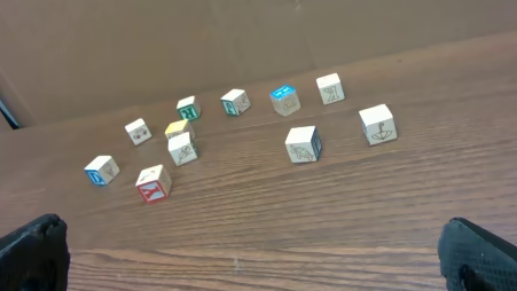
The estimated depth of the pale block @ (376, 117) from the camera is 396 millimetres.
